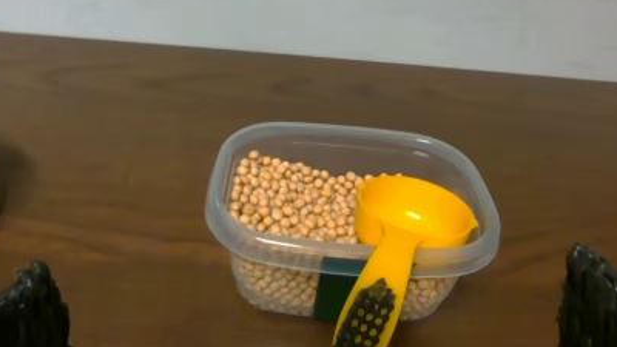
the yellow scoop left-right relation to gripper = right
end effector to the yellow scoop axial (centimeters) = 18.0
